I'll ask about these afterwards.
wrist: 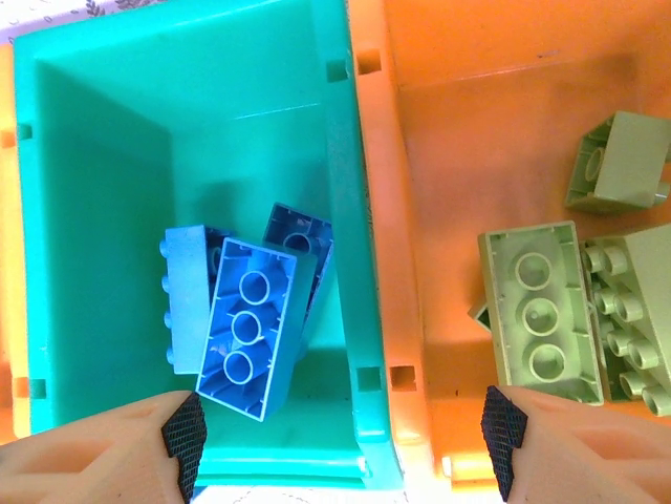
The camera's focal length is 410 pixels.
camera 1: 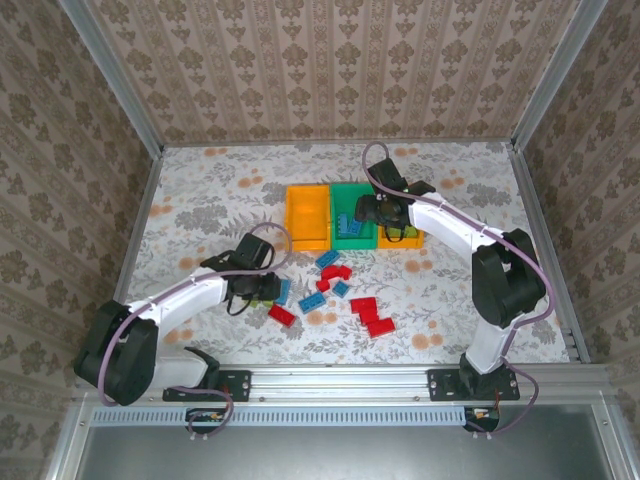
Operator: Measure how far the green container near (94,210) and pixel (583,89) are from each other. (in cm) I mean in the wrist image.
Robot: Just about 20.5 cm.
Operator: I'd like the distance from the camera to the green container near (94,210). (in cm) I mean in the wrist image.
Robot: The camera is 15.5 cm from the green container near (94,210).
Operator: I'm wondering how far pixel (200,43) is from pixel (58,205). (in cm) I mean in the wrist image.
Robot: Estimated: 7.6 cm.
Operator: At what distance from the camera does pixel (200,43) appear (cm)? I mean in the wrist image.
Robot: 14.3 cm, roughly.
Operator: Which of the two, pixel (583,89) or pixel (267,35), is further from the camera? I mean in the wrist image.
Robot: Pixel (583,89), by depth.
